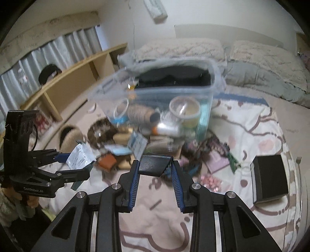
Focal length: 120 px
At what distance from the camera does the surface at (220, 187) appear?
Approximately 9.0 inches.

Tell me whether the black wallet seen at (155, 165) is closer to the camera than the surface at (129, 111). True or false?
True

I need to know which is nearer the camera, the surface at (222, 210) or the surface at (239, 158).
Closer: the surface at (222, 210)

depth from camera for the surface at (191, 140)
Roughly 12.6 inches from the viewpoint.

